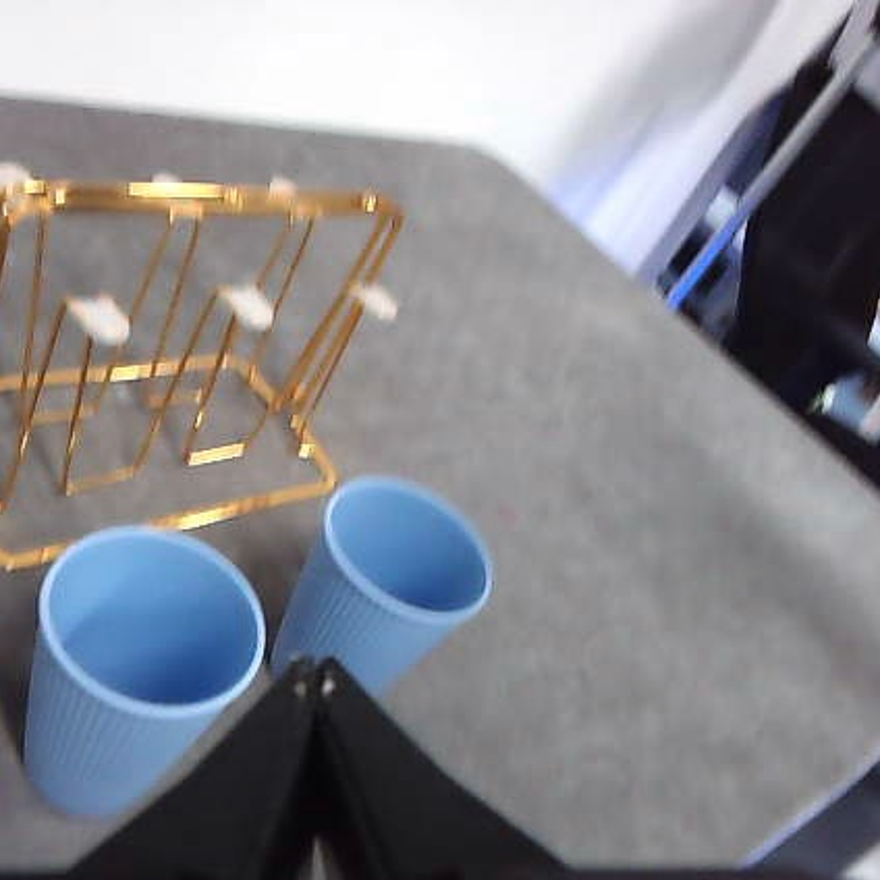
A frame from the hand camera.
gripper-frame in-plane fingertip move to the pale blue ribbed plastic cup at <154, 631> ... Left: 6.8 cm, down: 12.1 cm.
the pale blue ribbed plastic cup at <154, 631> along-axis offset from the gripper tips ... 24.0 cm.
